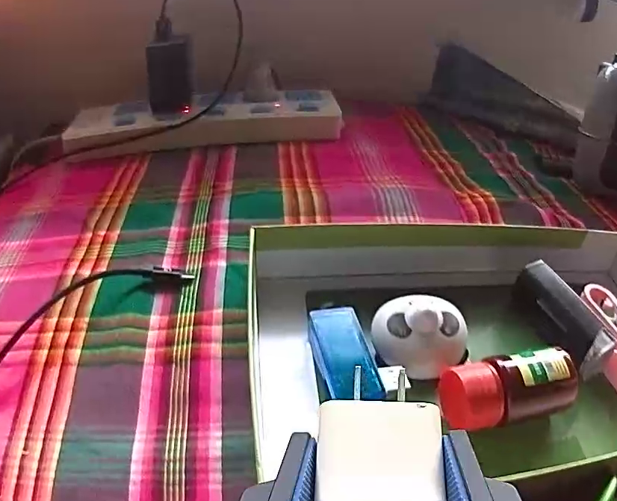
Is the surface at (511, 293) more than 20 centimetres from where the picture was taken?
yes
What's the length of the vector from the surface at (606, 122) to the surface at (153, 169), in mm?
roughly 388 millimetres
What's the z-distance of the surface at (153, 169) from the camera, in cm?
roughly 36.9 centimetres
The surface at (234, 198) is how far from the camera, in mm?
roughly 325 millimetres
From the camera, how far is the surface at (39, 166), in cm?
roughly 38.4 centimetres
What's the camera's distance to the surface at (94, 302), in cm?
roughly 24.1 centimetres
